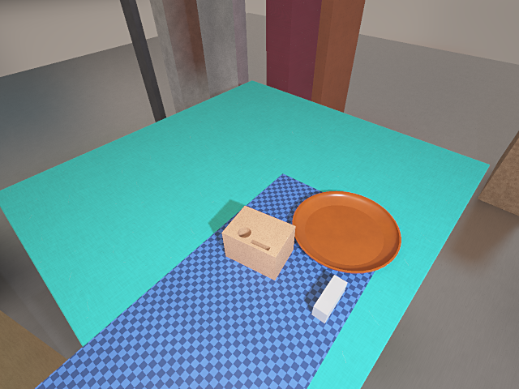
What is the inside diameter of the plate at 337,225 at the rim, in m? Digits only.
0.215

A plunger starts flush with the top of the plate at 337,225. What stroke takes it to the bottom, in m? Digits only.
0.019

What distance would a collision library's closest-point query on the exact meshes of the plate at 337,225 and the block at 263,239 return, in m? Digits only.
0.008

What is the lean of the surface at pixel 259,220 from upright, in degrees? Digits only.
90

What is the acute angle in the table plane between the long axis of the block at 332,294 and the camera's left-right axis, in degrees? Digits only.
52

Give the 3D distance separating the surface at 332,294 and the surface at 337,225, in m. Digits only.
0.185

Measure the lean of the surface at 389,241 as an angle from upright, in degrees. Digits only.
64

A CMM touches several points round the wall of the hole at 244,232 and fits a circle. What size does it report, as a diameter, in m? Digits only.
0.025

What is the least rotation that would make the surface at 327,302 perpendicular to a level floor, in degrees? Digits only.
90

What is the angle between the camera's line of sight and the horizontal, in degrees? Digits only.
43

